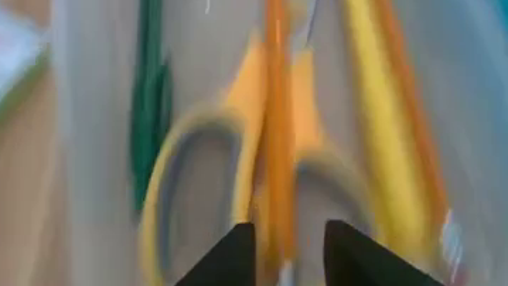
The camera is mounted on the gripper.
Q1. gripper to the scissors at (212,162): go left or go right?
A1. left

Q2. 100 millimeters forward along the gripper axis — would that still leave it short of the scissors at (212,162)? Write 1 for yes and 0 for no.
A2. 0

